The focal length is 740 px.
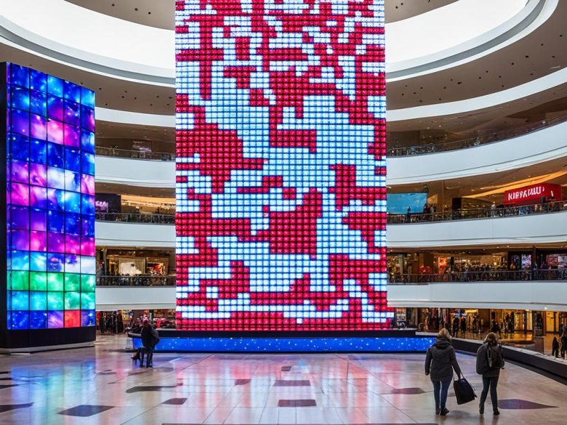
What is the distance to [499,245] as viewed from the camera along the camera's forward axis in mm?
36495

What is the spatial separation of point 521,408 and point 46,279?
712 inches

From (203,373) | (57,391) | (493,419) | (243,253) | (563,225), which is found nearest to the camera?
(493,419)

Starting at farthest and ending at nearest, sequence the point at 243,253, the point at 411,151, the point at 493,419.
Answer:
1. the point at 411,151
2. the point at 243,253
3. the point at 493,419

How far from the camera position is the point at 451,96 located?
39688 mm

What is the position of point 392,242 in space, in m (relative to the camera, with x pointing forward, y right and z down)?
(38.41, 5.63, 1.55)

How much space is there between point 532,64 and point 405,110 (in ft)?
28.7

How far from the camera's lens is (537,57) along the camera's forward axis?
106 feet

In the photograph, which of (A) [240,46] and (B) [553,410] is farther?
(A) [240,46]

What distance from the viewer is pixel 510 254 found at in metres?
43.8

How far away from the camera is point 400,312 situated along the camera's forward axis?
145 ft

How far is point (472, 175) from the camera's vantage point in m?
37.0

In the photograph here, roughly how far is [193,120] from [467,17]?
54.1 ft

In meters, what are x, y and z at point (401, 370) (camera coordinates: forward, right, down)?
(18.87, 3.00, 4.04)

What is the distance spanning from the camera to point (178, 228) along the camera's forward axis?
23.8 metres

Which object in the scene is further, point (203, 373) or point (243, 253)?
point (243, 253)

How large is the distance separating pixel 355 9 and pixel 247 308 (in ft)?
35.5

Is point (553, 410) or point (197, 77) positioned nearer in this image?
point (553, 410)

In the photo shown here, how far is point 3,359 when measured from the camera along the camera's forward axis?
75.4ft

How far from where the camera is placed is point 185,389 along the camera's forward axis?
15.1m

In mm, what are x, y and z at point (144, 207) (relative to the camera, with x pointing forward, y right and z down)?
(48483, -9225, -337)

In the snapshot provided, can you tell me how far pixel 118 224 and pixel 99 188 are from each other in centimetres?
401

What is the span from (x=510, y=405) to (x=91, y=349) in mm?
17494
